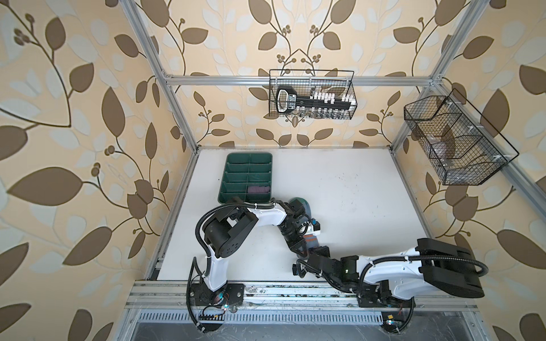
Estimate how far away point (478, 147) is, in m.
0.694
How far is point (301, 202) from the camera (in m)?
0.789
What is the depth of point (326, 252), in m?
0.756
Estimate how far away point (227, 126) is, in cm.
113.8
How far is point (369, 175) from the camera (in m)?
1.101
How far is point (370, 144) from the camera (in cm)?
124.9
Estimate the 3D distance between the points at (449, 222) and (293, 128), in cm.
82.5
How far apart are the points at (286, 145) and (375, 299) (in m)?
0.842
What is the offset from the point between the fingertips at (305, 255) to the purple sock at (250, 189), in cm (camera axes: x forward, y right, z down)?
14.8, -23.9, -25.1
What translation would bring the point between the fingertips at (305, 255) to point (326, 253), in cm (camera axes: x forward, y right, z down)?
-7.7, 6.7, -3.9
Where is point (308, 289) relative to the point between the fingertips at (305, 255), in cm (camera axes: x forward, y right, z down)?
-6.3, 0.5, 9.7
